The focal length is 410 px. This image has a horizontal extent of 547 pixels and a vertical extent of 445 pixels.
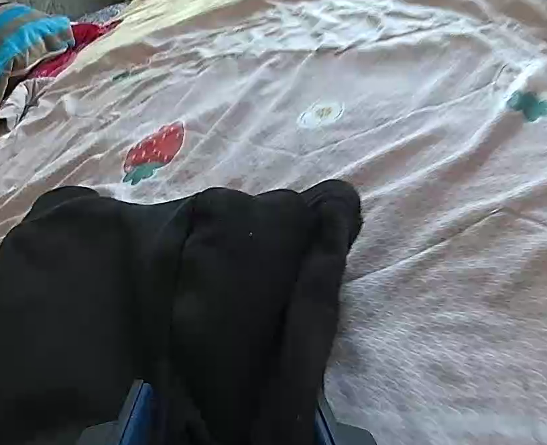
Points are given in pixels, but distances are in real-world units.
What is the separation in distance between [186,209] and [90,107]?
1.316ft

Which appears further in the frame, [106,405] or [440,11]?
[440,11]

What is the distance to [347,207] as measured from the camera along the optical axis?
0.16 m

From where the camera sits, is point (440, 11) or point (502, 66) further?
point (440, 11)

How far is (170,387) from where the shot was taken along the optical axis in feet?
0.38

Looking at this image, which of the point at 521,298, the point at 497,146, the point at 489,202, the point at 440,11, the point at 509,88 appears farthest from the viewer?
the point at 440,11

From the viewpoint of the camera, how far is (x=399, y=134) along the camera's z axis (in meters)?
0.24

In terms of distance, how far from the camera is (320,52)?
0.35m

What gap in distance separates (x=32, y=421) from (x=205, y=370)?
0.07 m

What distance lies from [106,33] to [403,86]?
1001 mm

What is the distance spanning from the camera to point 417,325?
0.499ft

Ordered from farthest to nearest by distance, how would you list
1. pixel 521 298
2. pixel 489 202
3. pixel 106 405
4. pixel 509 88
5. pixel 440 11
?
pixel 440 11 → pixel 509 88 → pixel 489 202 → pixel 521 298 → pixel 106 405

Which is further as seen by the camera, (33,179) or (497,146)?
(33,179)

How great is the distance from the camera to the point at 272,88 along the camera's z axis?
33.3 cm

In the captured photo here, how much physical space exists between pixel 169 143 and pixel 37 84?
1.933ft

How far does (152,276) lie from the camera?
0.480 feet

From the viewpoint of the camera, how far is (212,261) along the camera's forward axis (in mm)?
137

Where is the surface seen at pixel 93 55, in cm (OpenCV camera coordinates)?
(-39.3, -39.9, 82.5)

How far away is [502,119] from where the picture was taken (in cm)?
21.5

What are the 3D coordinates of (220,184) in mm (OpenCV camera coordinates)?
(-34, -25, 266)

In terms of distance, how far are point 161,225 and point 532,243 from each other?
162 mm

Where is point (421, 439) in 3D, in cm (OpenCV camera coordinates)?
(5.2, 7.0, 11.8)

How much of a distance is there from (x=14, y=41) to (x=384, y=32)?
84.0cm
